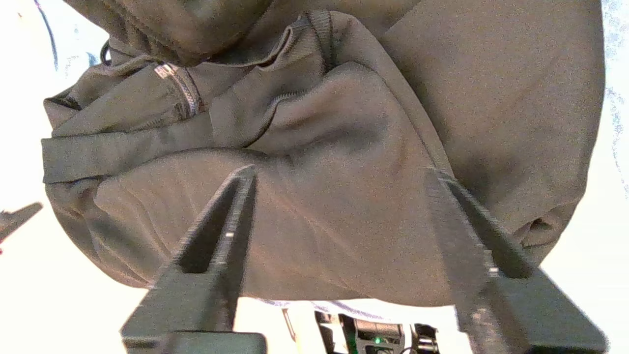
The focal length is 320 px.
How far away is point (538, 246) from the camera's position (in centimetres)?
23.6

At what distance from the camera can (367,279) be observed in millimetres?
257

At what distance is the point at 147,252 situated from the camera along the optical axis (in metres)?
0.365

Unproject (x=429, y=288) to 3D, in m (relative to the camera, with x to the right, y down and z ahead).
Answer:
(0.091, 0.089, 0.251)

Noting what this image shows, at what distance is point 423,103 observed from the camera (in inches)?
9.50

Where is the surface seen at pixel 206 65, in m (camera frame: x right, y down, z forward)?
(-0.112, -0.115, 0.321)

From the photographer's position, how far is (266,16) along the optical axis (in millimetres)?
284

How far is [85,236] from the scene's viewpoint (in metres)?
0.408

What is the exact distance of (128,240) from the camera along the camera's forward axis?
0.380 metres

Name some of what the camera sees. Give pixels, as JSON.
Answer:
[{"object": "zipper", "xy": [184, 87]}]

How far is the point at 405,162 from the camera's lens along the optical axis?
222 mm
